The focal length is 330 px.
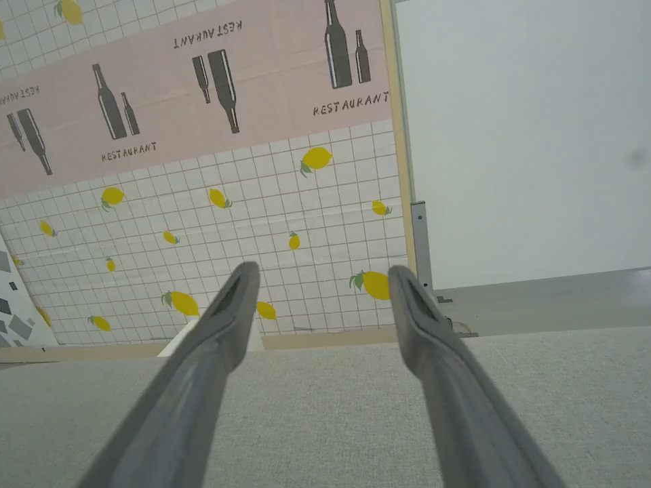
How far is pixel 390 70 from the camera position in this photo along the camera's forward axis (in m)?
0.725

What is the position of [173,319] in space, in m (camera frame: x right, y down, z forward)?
(-0.475, 0.237, 1.032)

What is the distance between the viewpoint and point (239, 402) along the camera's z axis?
346 millimetres

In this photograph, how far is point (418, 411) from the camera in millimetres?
299

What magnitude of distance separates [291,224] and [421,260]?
0.409m

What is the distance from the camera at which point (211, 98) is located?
31.18 inches

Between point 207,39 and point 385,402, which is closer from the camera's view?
point 385,402

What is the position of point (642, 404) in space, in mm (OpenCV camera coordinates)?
(254, 129, 268)

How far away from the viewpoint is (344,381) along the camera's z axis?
1.162ft

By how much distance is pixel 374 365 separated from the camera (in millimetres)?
375

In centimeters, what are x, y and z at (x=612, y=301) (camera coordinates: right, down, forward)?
(81.4, 16.3, 96.5)

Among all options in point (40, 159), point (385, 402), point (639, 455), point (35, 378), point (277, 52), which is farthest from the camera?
point (40, 159)

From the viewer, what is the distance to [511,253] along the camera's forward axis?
0.988 metres

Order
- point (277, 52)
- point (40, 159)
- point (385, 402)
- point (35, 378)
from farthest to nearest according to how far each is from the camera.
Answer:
1. point (40, 159)
2. point (277, 52)
3. point (35, 378)
4. point (385, 402)

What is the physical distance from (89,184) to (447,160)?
3.273 ft

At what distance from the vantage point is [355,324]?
0.935 m

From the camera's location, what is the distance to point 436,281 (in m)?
1.048

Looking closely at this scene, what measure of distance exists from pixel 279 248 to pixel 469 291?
606 mm

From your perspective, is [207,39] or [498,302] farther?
[498,302]

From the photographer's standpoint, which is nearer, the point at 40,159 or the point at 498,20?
the point at 498,20

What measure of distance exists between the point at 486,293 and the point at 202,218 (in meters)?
0.869

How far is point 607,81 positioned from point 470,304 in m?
0.676

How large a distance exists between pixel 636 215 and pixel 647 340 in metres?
0.772
